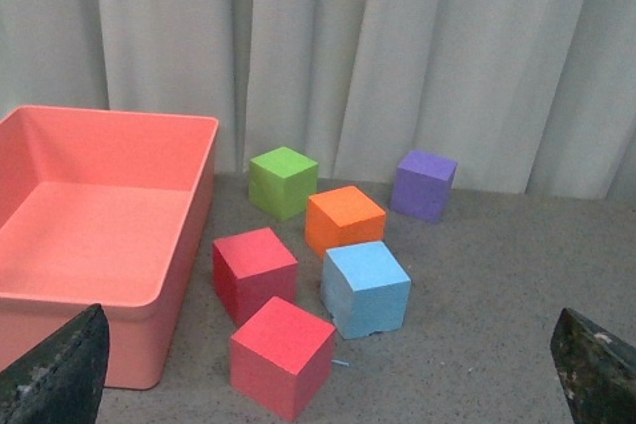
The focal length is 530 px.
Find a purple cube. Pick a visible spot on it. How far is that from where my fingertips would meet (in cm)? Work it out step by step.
Where the fingertips would meet: pixel (331, 324), depth ≈ 10.2 cm
Purple cube: pixel (425, 174), depth ≈ 63.0 cm
Forward = object depth - fingertip depth = 63.0 - 10.2 = 52.8 cm
Right of the fingertips ≈ 16.5 cm
Down from the fingertips ≈ -8.2 cm
Straight-line distance = √(forward² + right² + down²) = √(52.8² + 16.5² + (-8.2)²) = 55.9 cm
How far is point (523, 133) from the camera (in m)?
0.68
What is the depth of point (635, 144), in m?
0.69
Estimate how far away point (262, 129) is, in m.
0.69
